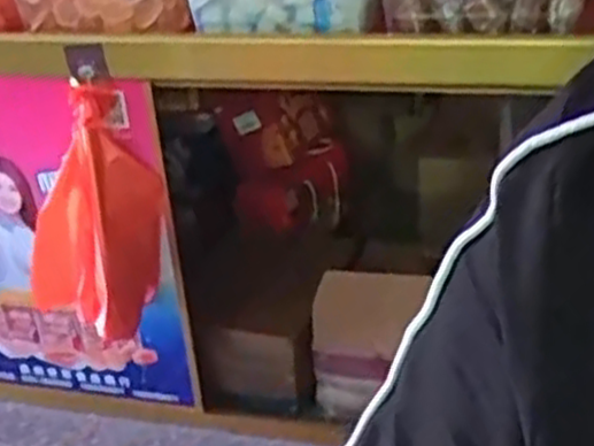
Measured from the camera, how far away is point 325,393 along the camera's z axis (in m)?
1.619

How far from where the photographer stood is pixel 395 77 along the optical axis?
127.7 centimetres

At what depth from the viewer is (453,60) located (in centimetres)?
128.6

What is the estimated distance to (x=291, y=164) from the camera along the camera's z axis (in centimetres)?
225.6

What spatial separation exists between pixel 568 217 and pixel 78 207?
1319 mm

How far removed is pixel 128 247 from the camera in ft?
4.754

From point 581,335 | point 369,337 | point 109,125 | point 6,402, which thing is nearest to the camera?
point 581,335

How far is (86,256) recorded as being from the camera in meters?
1.546

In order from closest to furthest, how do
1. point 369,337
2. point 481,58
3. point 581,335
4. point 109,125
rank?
point 581,335 < point 481,58 < point 109,125 < point 369,337

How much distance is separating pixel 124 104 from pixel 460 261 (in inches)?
48.70

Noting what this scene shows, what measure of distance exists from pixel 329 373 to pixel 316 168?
83.5cm

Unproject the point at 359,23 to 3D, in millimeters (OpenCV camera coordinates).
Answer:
(94, -303, 1328)

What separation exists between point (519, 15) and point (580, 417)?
1.123 metres

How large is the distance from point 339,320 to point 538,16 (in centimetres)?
64.2

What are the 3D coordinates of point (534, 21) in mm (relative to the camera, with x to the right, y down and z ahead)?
(343, -291, 1255)

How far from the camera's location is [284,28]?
4.579 ft

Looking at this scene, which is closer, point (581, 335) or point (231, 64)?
point (581, 335)

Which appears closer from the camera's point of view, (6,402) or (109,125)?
(109,125)

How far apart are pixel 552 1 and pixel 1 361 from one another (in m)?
1.247

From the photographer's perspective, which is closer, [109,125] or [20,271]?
[109,125]

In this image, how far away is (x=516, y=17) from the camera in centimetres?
126.0

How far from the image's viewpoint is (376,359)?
161.3 centimetres

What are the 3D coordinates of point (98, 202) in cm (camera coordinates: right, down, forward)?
(-31.9, -3.2, 141.4)
